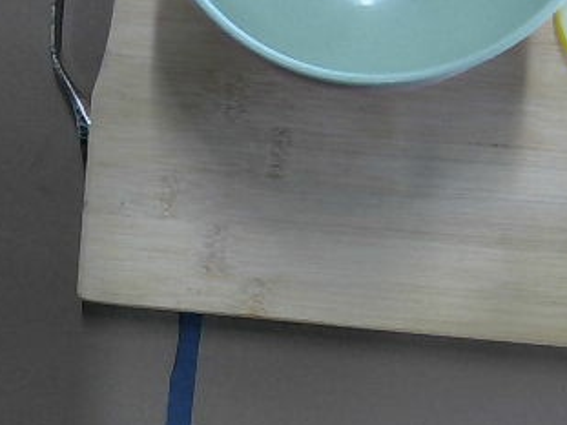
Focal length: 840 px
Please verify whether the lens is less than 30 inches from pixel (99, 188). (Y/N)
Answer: Y.
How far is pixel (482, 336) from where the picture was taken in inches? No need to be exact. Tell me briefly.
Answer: The distance between the lens and pixel (482, 336) is 13 inches.
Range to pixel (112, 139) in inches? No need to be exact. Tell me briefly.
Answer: Pixel (112, 139) is at a depth of 12 inches.
